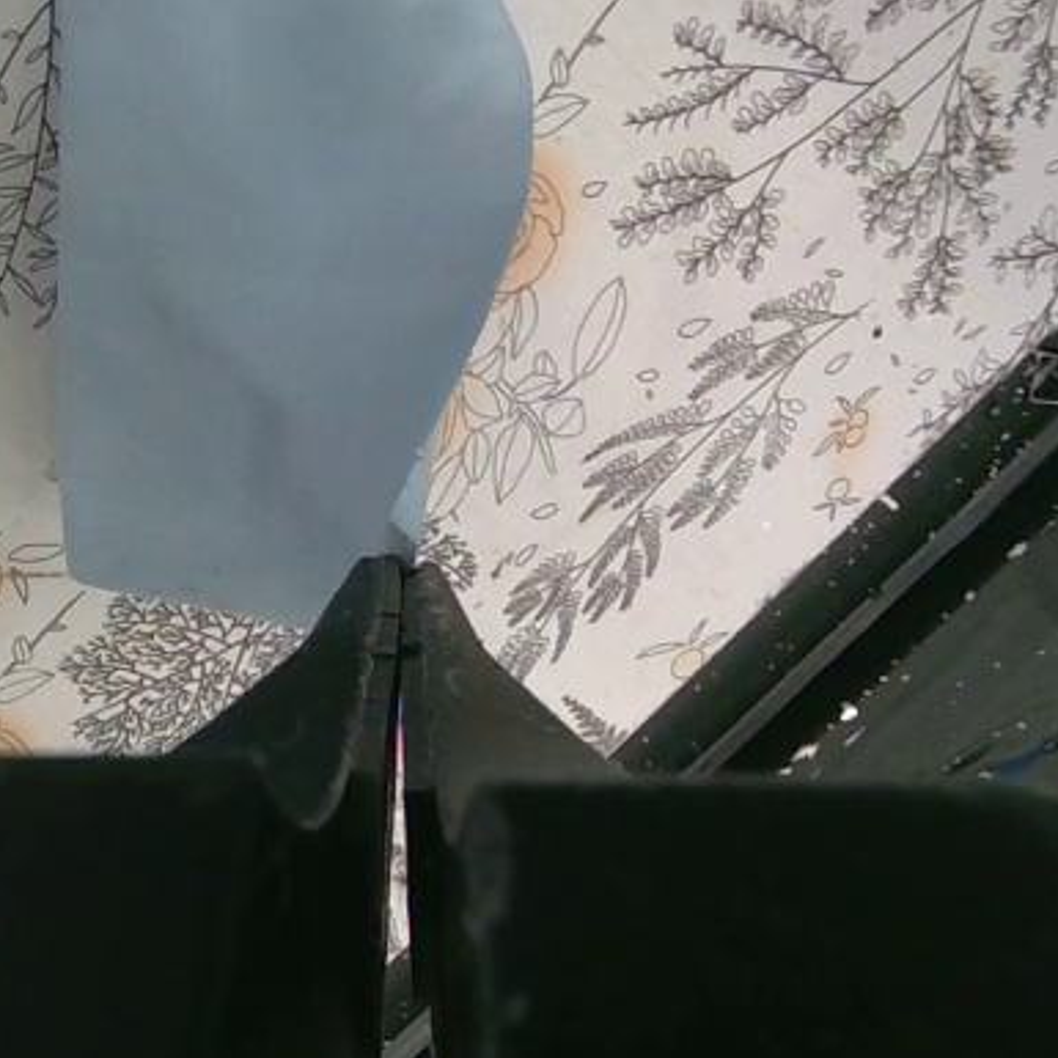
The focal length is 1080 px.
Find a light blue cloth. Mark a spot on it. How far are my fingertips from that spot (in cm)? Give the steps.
Where the fingertips would meet: at (396, 583), depth ≈ 14.9 cm
Light blue cloth: at (292, 179), depth ≈ 16.8 cm
Ahead = object depth − fingertip depth = 16.8 − 14.9 = 1.9 cm
Right of the fingertips ≈ -1.7 cm
Down from the fingertips ≈ -6.1 cm
Straight-line distance = √(ahead² + right² + down²) = √(1.9² + (-1.7)² + (-6.1)²) = 6.6 cm
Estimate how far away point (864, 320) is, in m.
0.23
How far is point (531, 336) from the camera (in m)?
0.21
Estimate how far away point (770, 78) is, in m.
0.20
